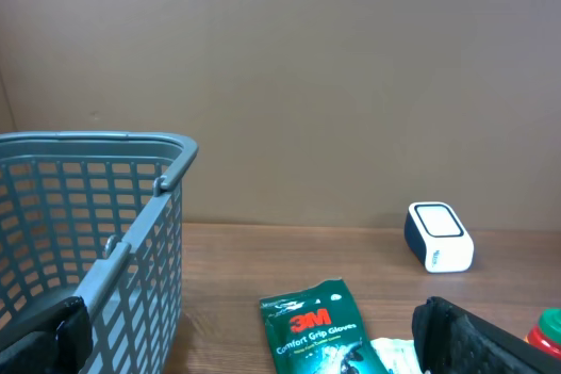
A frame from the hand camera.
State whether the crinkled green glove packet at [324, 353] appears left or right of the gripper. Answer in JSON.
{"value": "right"}
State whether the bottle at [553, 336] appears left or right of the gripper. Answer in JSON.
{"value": "right"}
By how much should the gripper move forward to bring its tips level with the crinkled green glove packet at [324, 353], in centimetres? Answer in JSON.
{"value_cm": 23}
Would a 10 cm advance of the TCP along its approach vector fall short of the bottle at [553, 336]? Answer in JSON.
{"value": true}
